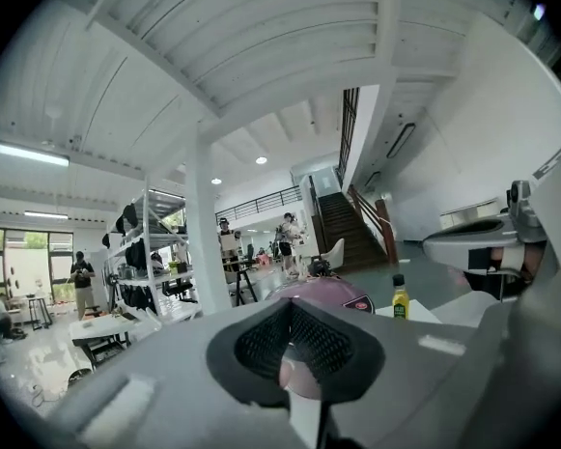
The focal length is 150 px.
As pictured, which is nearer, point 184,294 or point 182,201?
point 182,201

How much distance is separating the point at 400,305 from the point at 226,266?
2.681 metres

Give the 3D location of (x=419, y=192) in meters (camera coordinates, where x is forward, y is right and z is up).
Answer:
(2.330, 2.948, 0.695)

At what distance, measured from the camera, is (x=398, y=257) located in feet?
8.375

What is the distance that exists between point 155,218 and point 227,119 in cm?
132.9

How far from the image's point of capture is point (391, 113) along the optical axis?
67.75 inches

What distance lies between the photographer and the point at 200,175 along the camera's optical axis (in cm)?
148.5

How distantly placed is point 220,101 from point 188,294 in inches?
128.29

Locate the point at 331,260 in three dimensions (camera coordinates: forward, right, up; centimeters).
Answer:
(130.7, 48.4, -33.9)

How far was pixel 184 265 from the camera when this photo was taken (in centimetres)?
157.1

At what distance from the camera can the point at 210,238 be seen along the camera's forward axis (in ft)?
4.747

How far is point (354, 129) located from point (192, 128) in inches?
111.58

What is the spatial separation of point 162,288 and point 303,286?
305.6 centimetres

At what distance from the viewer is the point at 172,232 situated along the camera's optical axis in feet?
4.232

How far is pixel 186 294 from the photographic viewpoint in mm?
2464

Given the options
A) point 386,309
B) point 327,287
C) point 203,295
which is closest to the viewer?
point 327,287

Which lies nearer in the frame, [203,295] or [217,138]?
[203,295]

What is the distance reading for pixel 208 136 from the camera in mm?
1591

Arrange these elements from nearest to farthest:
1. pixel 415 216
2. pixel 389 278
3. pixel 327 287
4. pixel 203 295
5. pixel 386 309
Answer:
pixel 327 287, pixel 386 309, pixel 203 295, pixel 389 278, pixel 415 216

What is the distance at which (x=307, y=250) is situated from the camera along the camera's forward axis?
9.867ft

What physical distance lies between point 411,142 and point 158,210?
4363 mm

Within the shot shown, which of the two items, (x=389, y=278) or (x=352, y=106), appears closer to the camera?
(x=389, y=278)

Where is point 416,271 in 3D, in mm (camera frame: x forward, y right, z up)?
(1602, 2008, -699)
